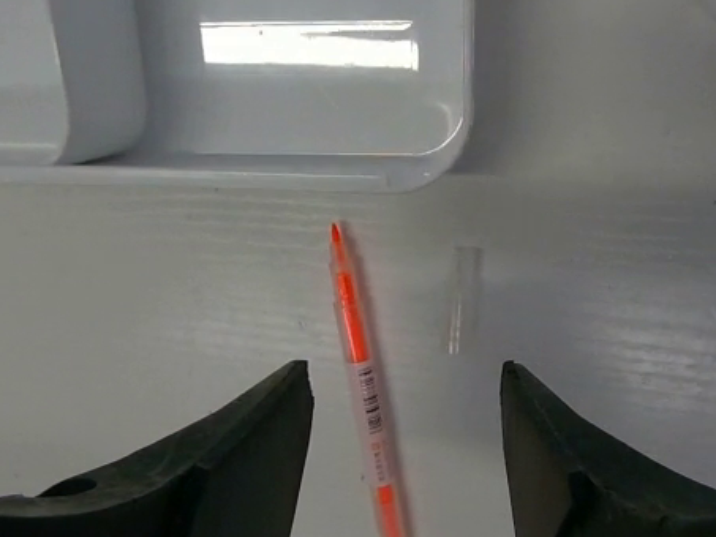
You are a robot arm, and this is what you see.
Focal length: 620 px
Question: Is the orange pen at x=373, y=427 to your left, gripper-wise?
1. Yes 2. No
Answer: 1

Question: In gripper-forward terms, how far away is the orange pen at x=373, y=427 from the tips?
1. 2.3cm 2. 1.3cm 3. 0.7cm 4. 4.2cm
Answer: 1

